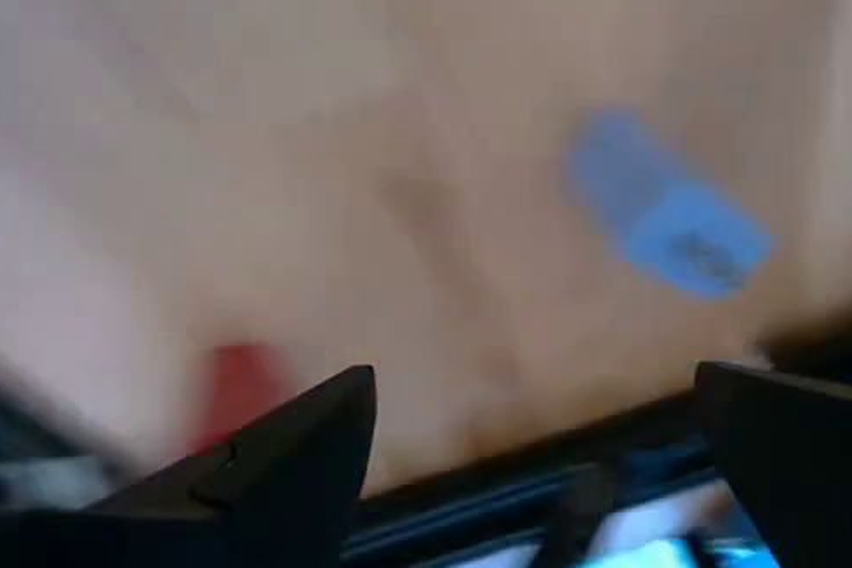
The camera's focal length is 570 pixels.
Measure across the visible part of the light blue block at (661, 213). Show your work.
Physical size ≈ 7.4 cm
Endpoints: (575, 140), (743, 284)
Apparent size = sqrt((743 - 575)^2 + (284 - 140)^2) = 221 px
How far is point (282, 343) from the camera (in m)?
0.23
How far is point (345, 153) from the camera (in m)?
0.18
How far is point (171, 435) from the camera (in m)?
0.26
